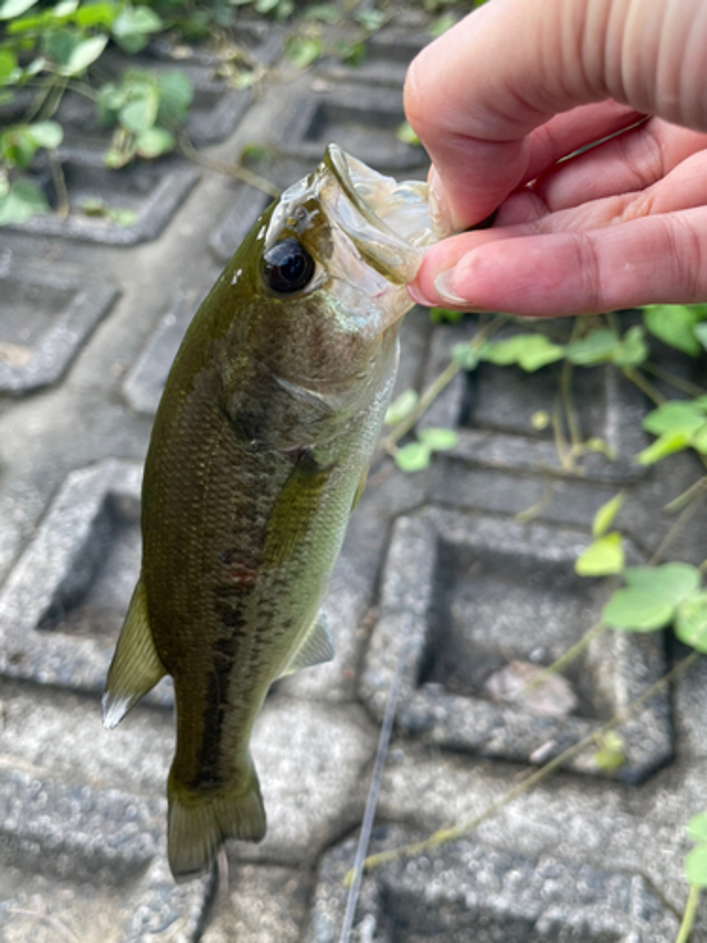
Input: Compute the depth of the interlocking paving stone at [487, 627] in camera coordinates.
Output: 117.3 centimetres.
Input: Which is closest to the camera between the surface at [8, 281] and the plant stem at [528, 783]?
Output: The plant stem at [528, 783].
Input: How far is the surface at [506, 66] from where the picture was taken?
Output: 62.0 centimetres.
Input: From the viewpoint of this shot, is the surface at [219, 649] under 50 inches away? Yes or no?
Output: Yes.
